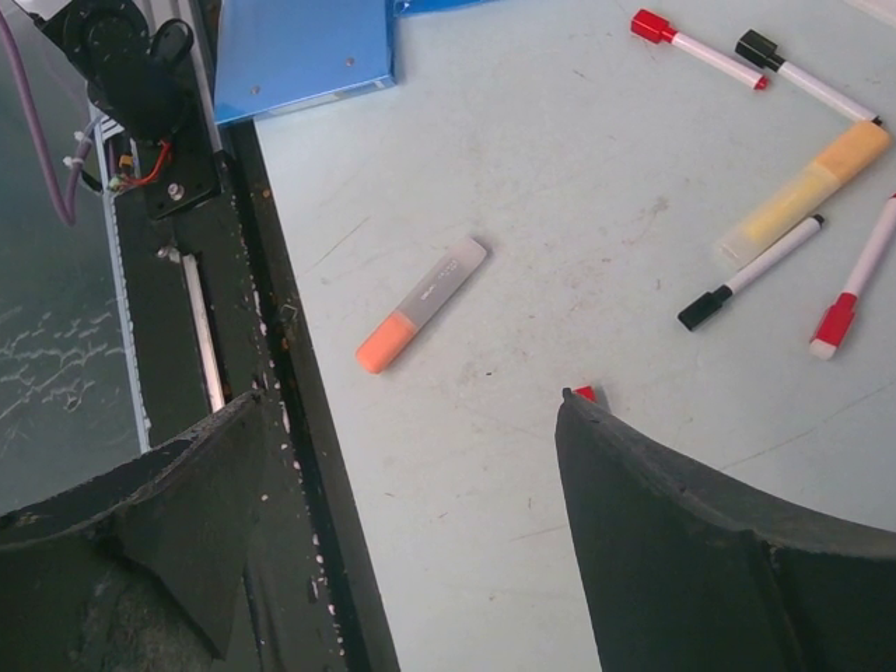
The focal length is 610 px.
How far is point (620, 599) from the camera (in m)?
0.104
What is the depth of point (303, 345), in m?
0.465
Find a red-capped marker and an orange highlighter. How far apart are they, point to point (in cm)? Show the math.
Red-capped marker: pixel (839, 315), depth ≈ 34.8 cm
Orange highlighter: pixel (464, 258), depth ≈ 42.8 cm
Gap across the image ≈ 21.7 cm
Depth gap = 42.8 - 34.8 = 8.0 cm
Distance = √(gap across the image² + depth gap²) = √(21.7² + 8.0²) = 23.1 cm
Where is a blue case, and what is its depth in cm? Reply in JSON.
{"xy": [303, 56], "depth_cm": 51.2}
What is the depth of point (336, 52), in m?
0.502
